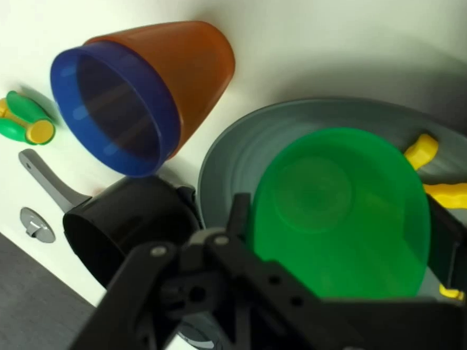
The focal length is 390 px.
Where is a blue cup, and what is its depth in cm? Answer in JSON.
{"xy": [157, 98], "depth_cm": 19.1}
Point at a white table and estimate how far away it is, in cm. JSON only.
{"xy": [327, 2], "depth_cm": 20.8}
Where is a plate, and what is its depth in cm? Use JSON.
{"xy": [243, 166], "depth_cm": 29.7}
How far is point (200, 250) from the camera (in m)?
0.121
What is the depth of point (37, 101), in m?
0.403
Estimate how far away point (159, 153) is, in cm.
22.0
